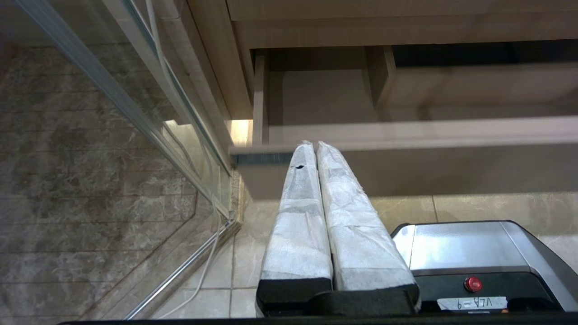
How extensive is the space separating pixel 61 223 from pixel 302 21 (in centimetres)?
77.7

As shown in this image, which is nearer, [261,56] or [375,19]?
[375,19]

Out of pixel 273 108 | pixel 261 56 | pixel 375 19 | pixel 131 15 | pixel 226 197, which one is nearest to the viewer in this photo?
pixel 131 15

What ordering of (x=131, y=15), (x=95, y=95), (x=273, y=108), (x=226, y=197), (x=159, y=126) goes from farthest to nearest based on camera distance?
(x=95, y=95)
(x=226, y=197)
(x=273, y=108)
(x=159, y=126)
(x=131, y=15)

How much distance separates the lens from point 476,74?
1.822 ft

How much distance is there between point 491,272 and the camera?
1.671 ft

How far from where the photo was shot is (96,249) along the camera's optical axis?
28.53 inches

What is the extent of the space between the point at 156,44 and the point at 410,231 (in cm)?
51.6

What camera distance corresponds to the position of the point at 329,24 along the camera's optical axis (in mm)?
465

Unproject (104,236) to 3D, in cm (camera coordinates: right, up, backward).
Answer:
(-46.1, -17.4, -73.7)

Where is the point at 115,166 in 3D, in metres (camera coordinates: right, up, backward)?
(-0.478, 0.005, -0.818)

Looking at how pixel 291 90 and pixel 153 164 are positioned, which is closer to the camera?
pixel 291 90

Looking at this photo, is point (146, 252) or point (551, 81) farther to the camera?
point (146, 252)

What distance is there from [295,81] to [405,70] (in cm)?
24.2

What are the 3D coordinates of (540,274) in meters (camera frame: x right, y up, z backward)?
(0.457, -0.189, -0.504)

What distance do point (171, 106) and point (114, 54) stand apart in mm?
132

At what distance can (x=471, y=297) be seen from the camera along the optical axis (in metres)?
0.493

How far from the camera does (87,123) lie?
87.4cm

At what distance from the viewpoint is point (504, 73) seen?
1.813 ft

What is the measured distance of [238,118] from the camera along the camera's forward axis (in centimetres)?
69.3

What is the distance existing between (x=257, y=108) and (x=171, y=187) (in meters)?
0.415

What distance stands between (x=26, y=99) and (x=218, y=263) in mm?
816

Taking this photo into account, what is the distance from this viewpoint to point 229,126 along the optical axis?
66.2 cm
